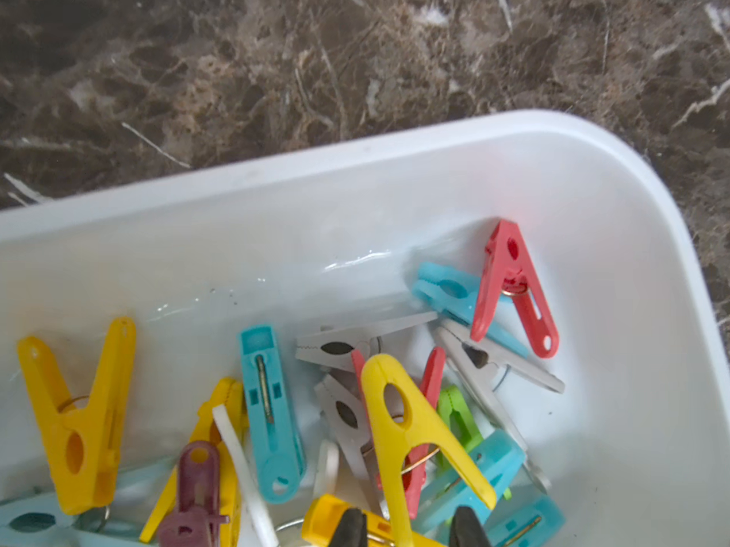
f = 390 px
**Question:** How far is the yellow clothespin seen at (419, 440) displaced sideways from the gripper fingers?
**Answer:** Right 0.4 centimetres.

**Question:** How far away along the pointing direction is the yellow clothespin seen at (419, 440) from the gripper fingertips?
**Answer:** ~2.7 centimetres.

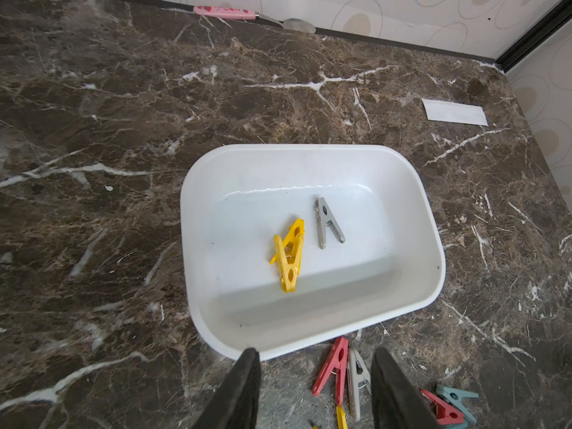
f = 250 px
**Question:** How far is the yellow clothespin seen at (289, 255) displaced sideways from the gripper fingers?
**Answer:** Left 2.5 centimetres.

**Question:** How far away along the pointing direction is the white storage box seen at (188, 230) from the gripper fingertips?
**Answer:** ~9.9 centimetres.

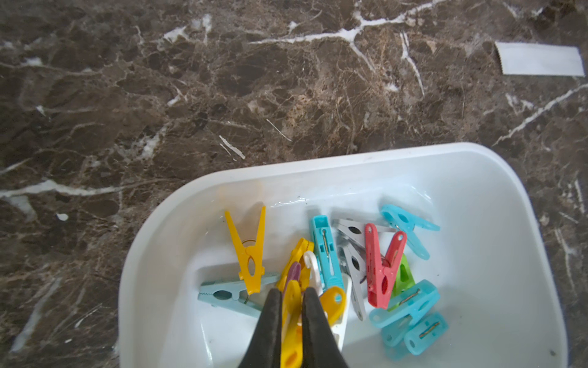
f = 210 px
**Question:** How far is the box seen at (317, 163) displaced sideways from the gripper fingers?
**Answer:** Right 1.4 centimetres.

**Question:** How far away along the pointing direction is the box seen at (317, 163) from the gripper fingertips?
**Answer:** ~3.9 centimetres.

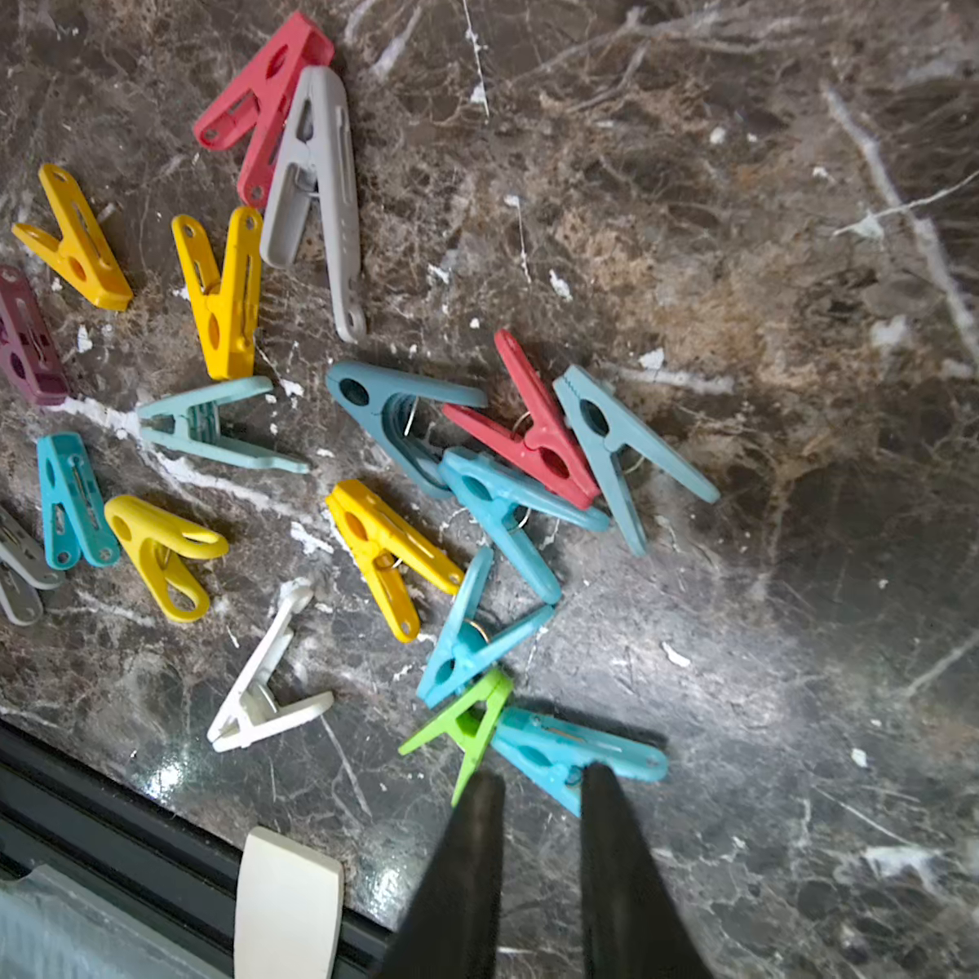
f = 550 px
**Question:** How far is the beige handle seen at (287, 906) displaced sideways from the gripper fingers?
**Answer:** Left 10.7 centimetres.

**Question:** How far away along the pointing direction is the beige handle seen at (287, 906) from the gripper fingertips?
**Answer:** ~7.0 centimetres.

